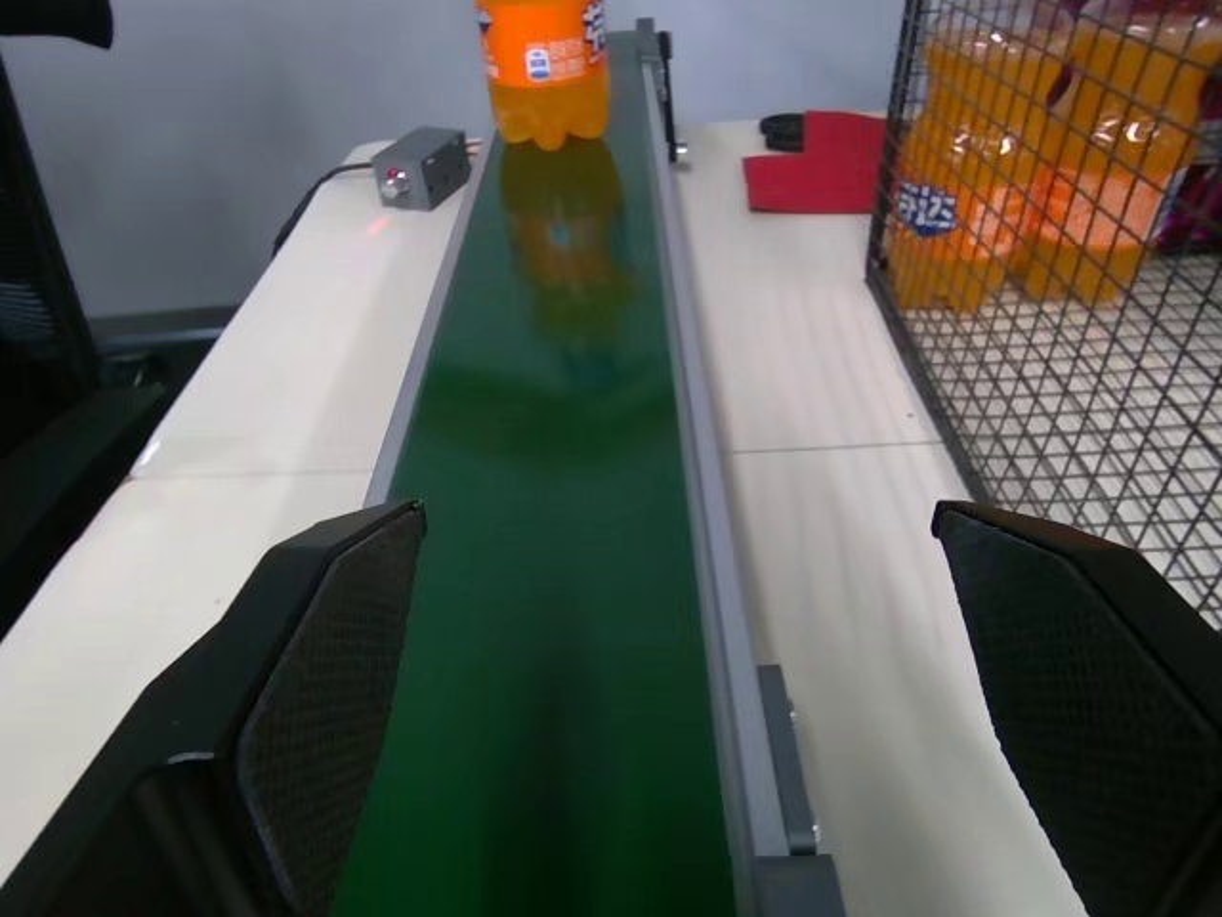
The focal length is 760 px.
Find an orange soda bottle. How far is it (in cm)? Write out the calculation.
Pixel: (545, 46)
Endpoints: (488, 76), (606, 71)
Apparent span = √((606 - 488)² + (76 - 71)²) = 118 px
Real span ≈ 6.3 cm
Distance from the camera = focal length × real span / apparent span = 760 × 6.3 / 118 = 40.6 cm
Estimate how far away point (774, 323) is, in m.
0.387
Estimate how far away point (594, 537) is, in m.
0.190
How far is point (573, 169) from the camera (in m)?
0.391
